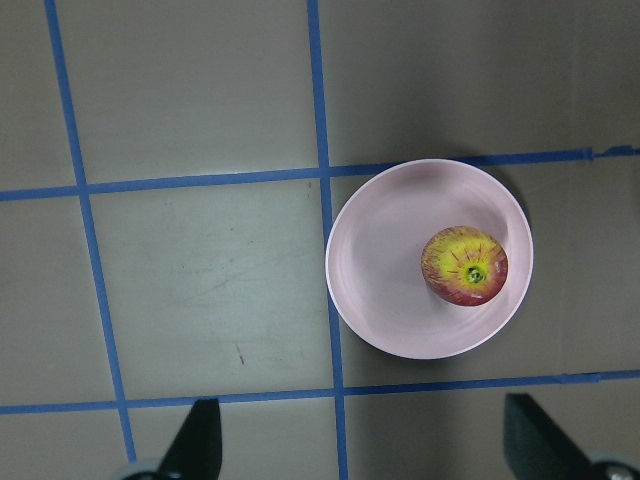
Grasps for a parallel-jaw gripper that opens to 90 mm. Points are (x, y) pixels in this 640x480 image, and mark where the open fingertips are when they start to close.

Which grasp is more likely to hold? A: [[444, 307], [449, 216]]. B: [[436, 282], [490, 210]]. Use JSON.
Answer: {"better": "A", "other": "finger_hits_object"}

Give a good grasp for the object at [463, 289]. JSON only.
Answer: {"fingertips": [[425, 296], [497, 228]]}

